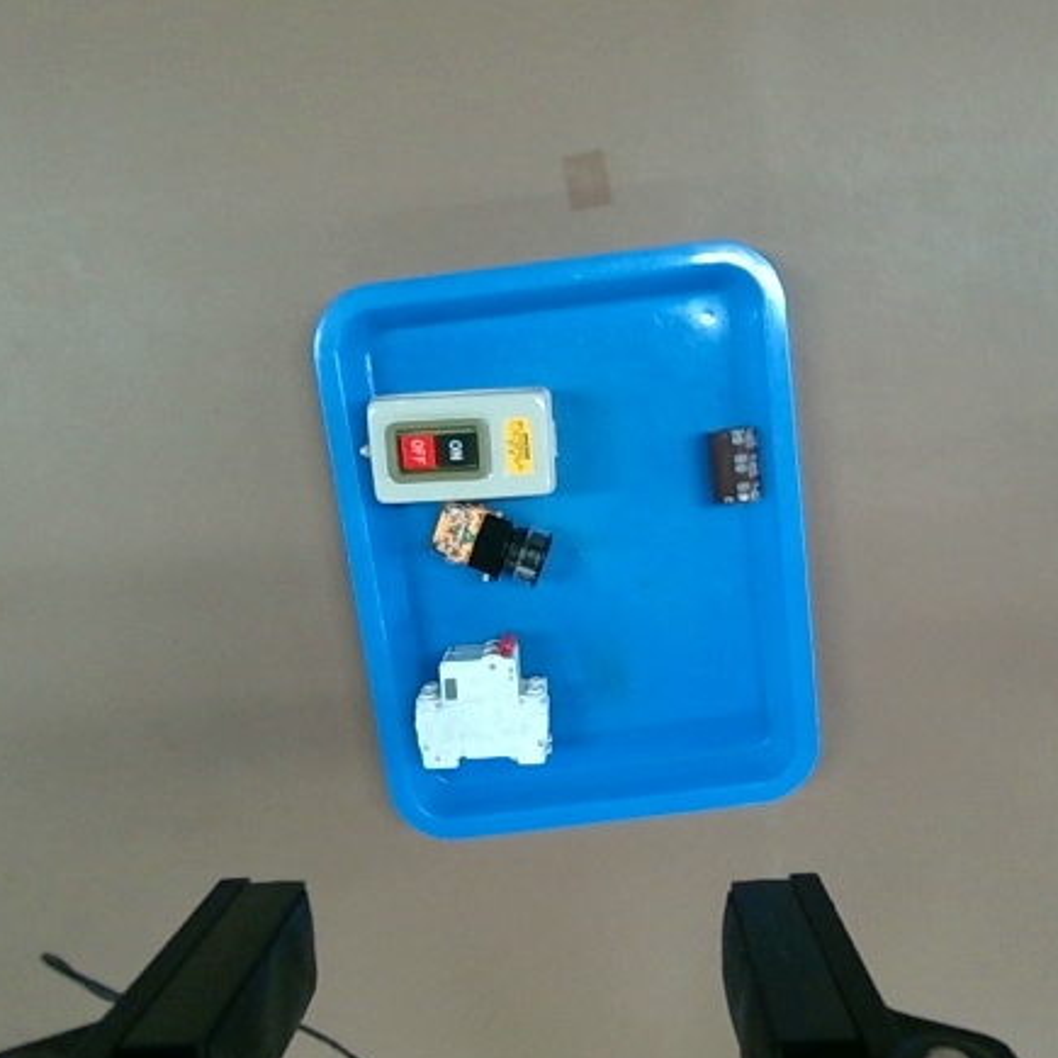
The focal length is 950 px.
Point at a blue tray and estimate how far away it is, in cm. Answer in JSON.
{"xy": [665, 621], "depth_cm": 58.5}
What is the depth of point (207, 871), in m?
0.616
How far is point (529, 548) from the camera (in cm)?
54.5
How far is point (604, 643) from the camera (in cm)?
58.8
